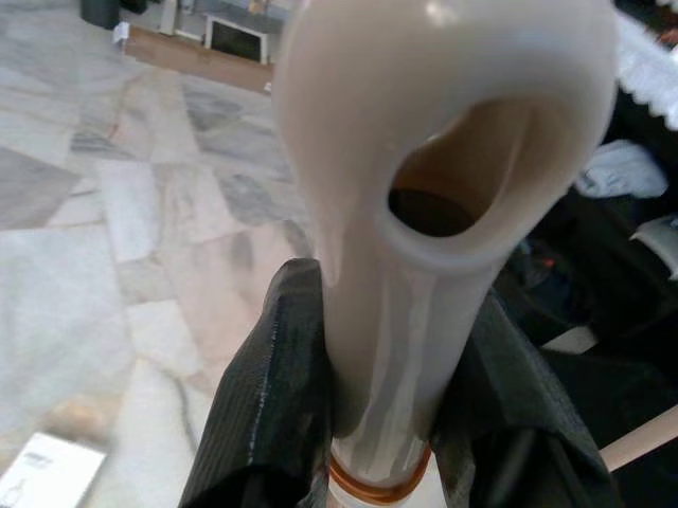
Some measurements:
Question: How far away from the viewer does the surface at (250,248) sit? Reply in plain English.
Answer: Approximately 109.6 cm.

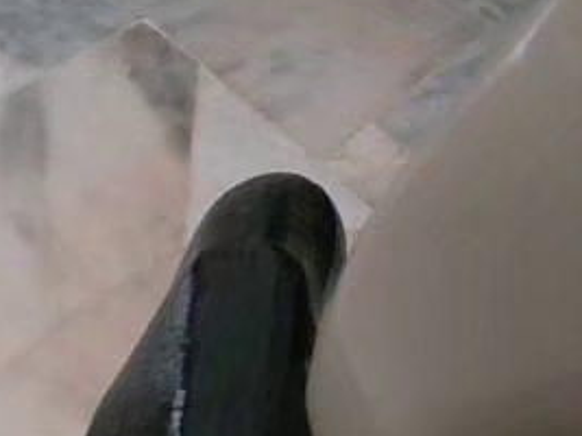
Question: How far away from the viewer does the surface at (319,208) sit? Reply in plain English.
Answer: Approximately 11.0 cm.

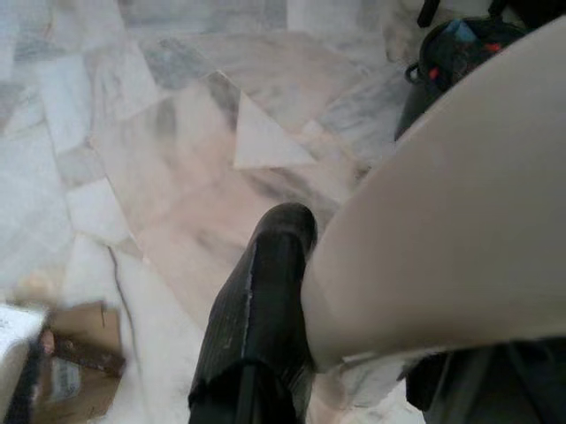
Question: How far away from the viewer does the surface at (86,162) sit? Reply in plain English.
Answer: Approximately 88.3 cm.

